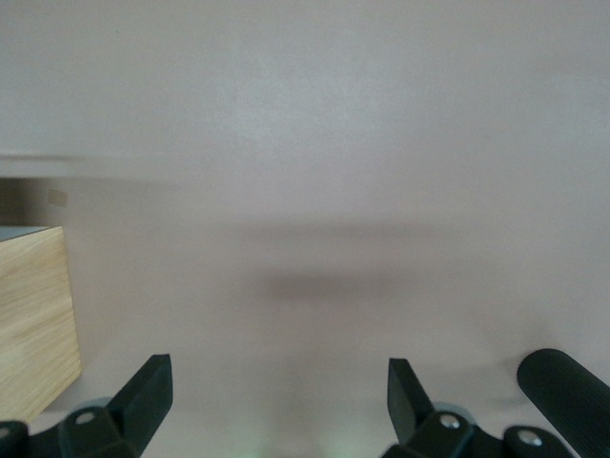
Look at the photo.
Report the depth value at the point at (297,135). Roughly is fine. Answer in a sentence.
The camera is 537 millimetres from the point at (297,135).
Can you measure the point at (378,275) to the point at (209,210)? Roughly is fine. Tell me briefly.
~279 millimetres
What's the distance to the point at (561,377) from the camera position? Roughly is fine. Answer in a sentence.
The depth is 509 millimetres.
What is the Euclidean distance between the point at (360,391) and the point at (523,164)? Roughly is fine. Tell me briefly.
Around 438 millimetres.
